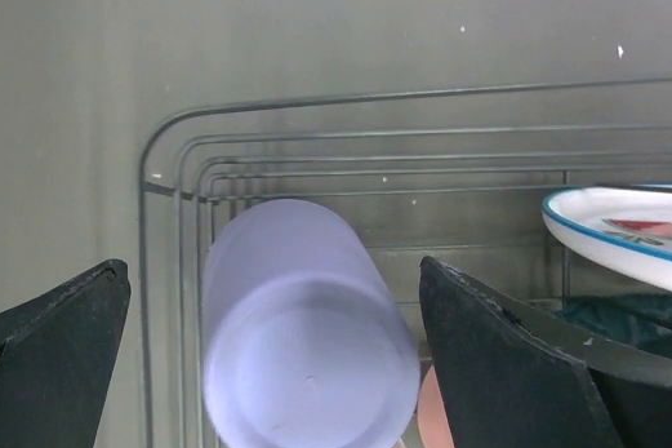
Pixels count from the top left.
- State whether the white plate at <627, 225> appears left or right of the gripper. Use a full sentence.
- With respect to the fingers, the white plate at <627, 225> is located on the right.
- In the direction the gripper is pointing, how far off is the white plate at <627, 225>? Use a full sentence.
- Projected onto the approach axis, the distance from the fingertips to the white plate at <627, 225> comes to 6.6 centimeters.
